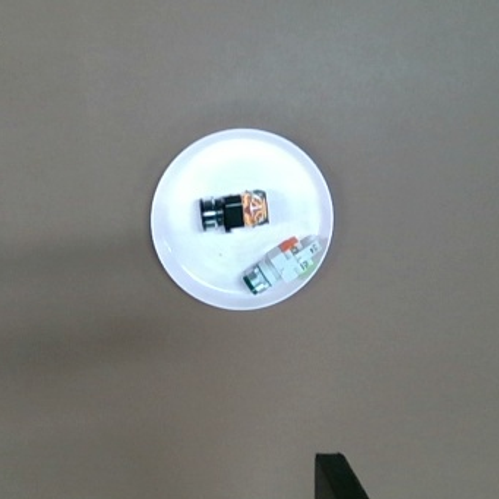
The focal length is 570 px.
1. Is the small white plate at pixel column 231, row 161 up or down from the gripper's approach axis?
up
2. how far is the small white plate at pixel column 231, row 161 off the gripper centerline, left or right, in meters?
right 0.063 meters
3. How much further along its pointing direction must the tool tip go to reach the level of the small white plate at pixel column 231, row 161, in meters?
around 0.429 meters
